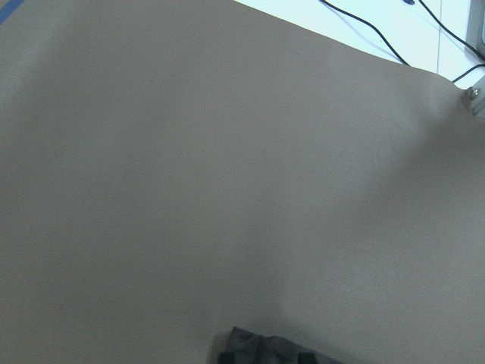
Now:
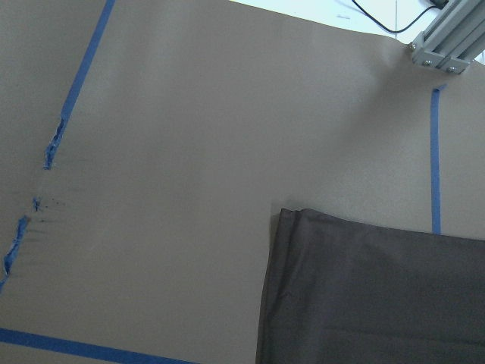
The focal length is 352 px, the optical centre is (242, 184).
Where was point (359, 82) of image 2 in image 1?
[392, 129]
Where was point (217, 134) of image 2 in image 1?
[152, 175]
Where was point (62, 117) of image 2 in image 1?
out of view
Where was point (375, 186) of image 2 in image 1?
[408, 301]
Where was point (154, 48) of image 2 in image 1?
[90, 35]
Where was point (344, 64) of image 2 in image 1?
[371, 101]
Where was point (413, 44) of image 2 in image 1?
[474, 89]
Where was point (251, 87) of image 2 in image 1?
[226, 112]
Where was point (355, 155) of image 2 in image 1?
[377, 242]
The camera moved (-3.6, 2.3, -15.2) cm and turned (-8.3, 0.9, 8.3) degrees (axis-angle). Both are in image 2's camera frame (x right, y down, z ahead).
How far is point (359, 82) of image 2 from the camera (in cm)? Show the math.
Match in image 1: (392, 129)
Lens distortion: small
Corrected for the turn = (392, 129) rotated by (8.3, -0.9, -8.3) degrees = (378, 54)
Shift in y = 54 − 82 = -28 px
Pixels from centre = 54 − 184 = -130 px
Depth = (focal length × move down − pixels from centre × move ahead) ÷ shift = (352 × 2.3 − (-130) × (-15.2)) ÷ (-28) = (809.6 − 1976) ÷ (-28) = -1166.4 ÷ (-28) = 41.7 cm
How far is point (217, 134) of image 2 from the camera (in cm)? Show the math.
Match in image 1: (152, 175)
Lens distortion: small
Corrected for the turn = (152, 175) rotated by (8.3, -0.9, -8.3) degrees = (141, 137)
Shift in x = 141 − 217 = -76 px
Pixels from centre = 141 − 242 = -101 px
Depth = (focal length × move right − pixels from centre × move ahead) ÷ shift = (352 × (-3.6) − (-101) × (-15.2)) ÷ (-76) = (-1267.2 − 1535.2) ÷ (-76) = -2802.4 ÷ (-76) = 36.9 cm
